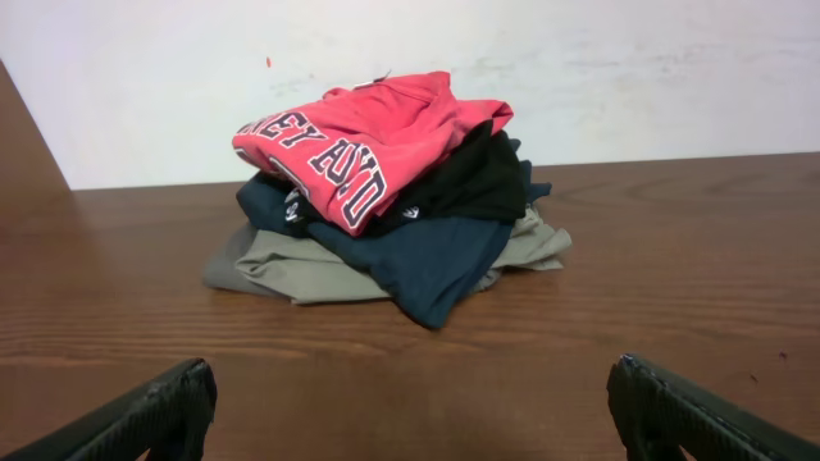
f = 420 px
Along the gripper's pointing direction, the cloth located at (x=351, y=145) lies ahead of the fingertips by 26.3 cm.
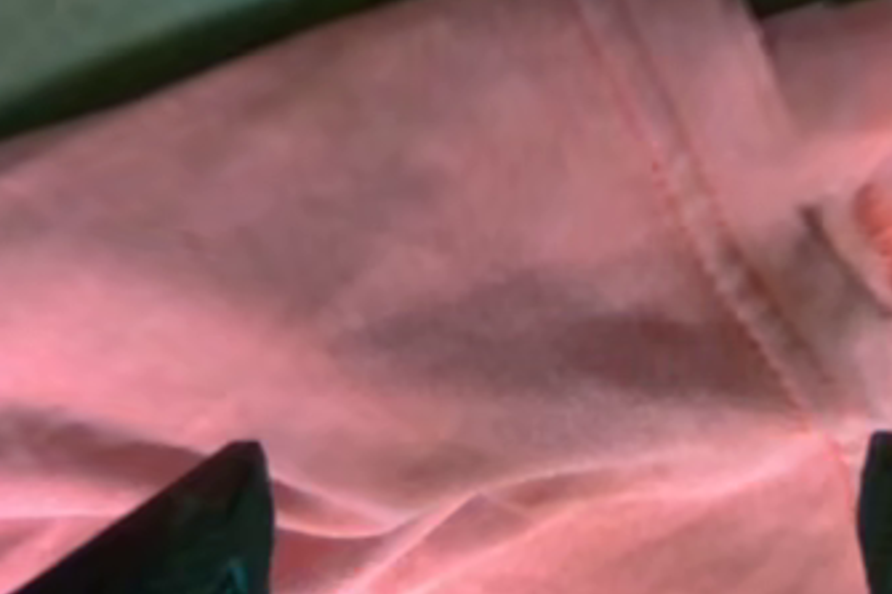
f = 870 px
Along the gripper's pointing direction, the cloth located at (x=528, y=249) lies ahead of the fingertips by 6.2 cm.
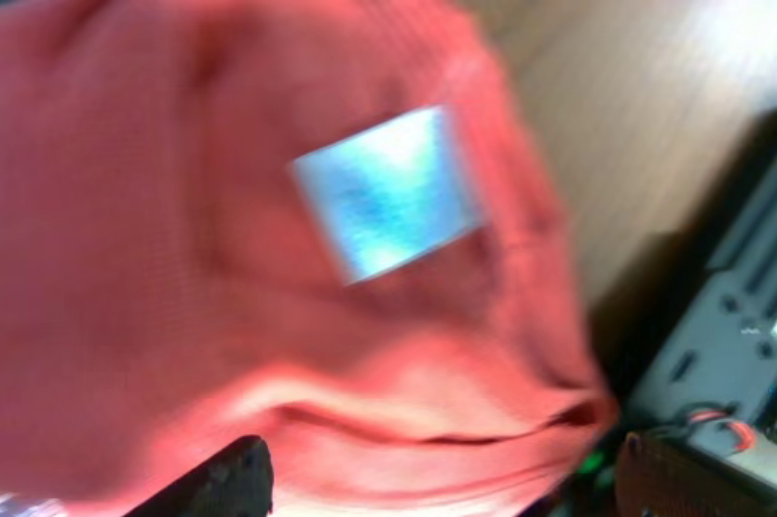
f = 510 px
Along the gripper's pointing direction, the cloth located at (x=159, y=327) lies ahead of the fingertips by 2.9 cm.
